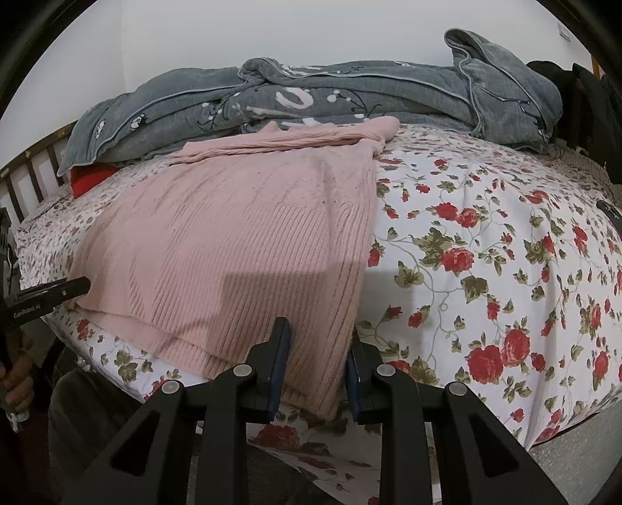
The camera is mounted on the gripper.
Would the floral bedsheet near (486, 253) be more than 7 centimeters from the camera in this shot? -> yes
What distance is the spot at (234, 147) from the camera at? Roughly is fine. -> Maybe 32 centimeters.
Need depth of the spot at (396, 265) from the camera. Roughly is fine. -> Roughly 12 centimeters.
Is the spot at (347, 230) more than 20 centimeters from where the picture was taken? -> no
How long would a straight line from the crumpled grey quilt near (350, 89) to the spot at (270, 378) be? Roughly is fine. -> Estimated: 61 centimeters.
Length of the straight line joining the pink ribbed knit sweater near (241, 233) and the spot at (396, 265)? Roughly is fine. -> I get 9 centimeters.
